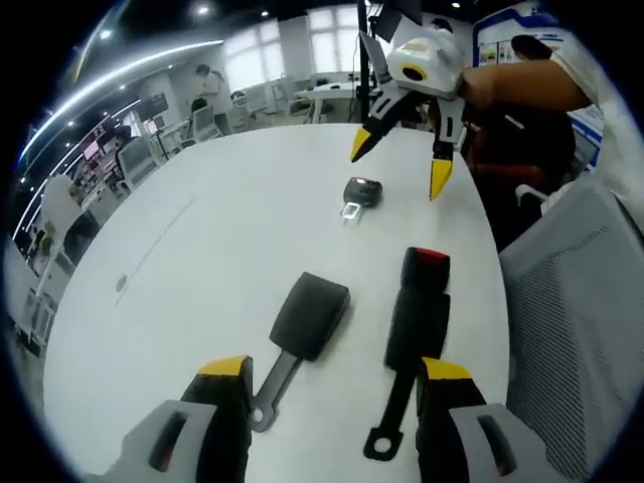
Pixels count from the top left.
Please tell me the depth of pixel [333, 323] as seen from the camera.
(1) 7.4 inches
(2) 15.5 inches
(3) 32.4 inches
Answer: 1
Tell me the distance between the camera and pixel [392, 391].
(1) 11.2 inches
(2) 5.9 inches
Answer: 2
Out of pixel [468, 220] and pixel [394, 103], which one is the farther away?
(1) pixel [468, 220]
(2) pixel [394, 103]
Answer: 1
Looking at this photo, is pixel [442, 256] or pixel [167, 153] farther from where the picture was taken?
(1) pixel [167, 153]
(2) pixel [442, 256]
Answer: 1
How far from the camera would you say pixel [367, 344] is?
(1) 11.6 inches
(2) 4.5 inches
(3) 7.3 inches
(4) 2.8 inches
Answer: 3
